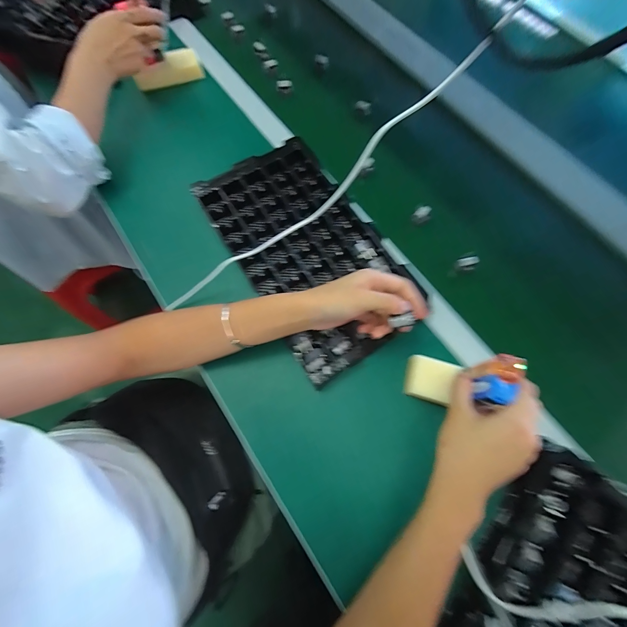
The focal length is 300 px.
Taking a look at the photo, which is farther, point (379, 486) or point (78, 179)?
point (78, 179)

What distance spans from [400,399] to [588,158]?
60.7cm

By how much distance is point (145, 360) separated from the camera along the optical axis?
0.359 meters

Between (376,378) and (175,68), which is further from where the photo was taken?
(175,68)

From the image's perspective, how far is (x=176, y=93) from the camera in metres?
0.570

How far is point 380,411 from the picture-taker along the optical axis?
0.391 metres

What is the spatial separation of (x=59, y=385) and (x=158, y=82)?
55.0 centimetres

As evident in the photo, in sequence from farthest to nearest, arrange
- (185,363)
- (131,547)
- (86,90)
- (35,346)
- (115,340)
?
(86,90), (185,363), (115,340), (35,346), (131,547)

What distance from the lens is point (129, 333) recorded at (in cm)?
34.7

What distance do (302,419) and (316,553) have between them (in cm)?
14.3

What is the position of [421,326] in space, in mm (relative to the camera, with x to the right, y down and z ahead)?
(149, 18, 415)

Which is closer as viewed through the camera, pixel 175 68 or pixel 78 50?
pixel 78 50

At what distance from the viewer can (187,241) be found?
2.160 ft

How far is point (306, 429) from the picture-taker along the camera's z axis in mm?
385

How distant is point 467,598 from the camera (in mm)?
315

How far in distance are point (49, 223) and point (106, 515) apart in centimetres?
59.5

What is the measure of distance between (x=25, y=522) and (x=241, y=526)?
296 millimetres

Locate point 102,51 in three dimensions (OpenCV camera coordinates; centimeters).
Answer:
(-32.1, -39.9, 45.8)

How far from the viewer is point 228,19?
0.622 metres

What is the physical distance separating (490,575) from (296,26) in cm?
113.1

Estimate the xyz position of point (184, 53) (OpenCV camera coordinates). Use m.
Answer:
(-0.241, -0.484, 0.559)

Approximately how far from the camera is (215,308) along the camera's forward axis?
0.360 m

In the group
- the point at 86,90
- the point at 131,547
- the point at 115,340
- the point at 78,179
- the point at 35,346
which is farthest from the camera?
the point at 86,90
